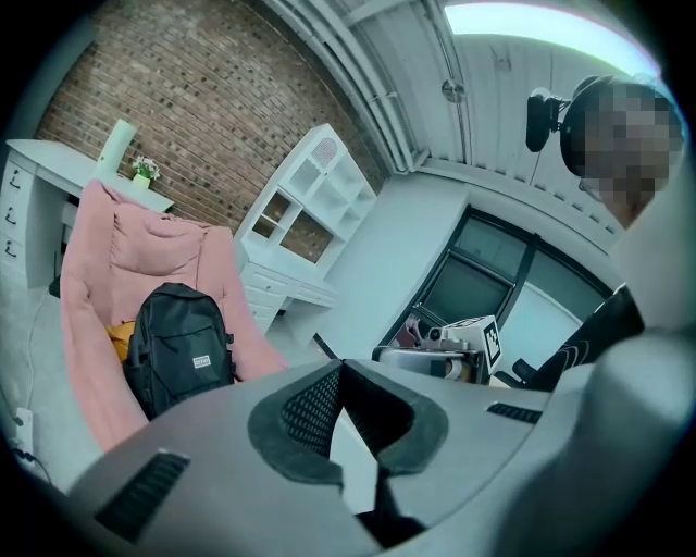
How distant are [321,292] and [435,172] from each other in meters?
2.04

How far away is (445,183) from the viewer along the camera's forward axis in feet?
5.59

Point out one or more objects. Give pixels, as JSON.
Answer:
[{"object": "backpack", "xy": [179, 343]}]

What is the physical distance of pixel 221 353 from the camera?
0.42 meters

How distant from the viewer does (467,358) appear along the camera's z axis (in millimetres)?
160

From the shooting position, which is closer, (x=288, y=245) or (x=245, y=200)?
(x=245, y=200)

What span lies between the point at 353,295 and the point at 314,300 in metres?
0.59

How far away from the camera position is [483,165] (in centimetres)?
138.4

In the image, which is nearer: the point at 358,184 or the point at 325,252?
the point at 358,184

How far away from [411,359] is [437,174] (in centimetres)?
239.8

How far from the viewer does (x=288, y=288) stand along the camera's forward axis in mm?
1184

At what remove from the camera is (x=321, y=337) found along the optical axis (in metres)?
1.97

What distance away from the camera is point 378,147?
1.80 m

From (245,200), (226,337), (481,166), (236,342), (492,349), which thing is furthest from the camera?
(481,166)

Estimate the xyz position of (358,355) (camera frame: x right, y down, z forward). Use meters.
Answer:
(0.134, 0.855, 1.710)

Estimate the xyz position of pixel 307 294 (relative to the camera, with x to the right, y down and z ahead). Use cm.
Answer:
(-32.6, 13.7, 134.5)

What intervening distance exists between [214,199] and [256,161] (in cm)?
46.7

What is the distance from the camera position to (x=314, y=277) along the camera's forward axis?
1.65 metres
